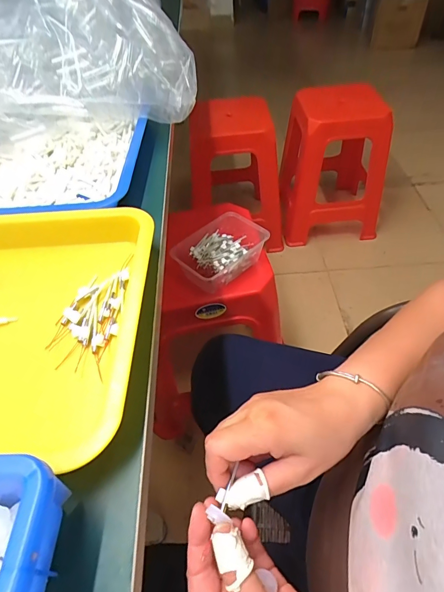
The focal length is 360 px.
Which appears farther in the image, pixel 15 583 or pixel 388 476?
pixel 388 476

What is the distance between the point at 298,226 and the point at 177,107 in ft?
3.151

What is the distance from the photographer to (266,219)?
4.344 ft

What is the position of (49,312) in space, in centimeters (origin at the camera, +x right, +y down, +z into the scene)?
(-16.2, 1.6, 34.0)

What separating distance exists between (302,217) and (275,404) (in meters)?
1.198

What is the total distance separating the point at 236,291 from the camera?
0.688 m

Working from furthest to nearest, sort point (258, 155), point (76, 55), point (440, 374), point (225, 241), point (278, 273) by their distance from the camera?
1. point (278, 273)
2. point (258, 155)
3. point (225, 241)
4. point (76, 55)
5. point (440, 374)

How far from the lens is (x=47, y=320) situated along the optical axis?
334 millimetres

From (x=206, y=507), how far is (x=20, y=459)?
0.143 metres

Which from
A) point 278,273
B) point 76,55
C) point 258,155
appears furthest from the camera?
point 278,273

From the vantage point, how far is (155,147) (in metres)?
0.531

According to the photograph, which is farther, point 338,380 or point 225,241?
point 225,241

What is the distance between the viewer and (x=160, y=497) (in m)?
0.844

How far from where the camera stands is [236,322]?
725 millimetres

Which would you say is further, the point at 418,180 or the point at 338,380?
the point at 418,180

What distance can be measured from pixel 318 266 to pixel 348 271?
0.112m

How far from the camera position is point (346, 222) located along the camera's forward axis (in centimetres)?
136.3

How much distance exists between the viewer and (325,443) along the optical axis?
267 mm

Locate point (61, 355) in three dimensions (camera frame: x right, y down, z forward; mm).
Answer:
(-135, 50, 306)

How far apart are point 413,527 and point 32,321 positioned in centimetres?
33.1

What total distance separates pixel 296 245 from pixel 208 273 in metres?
0.830

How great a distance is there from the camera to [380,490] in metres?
0.260

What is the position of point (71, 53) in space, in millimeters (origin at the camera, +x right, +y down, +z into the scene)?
(-199, -321, 481)
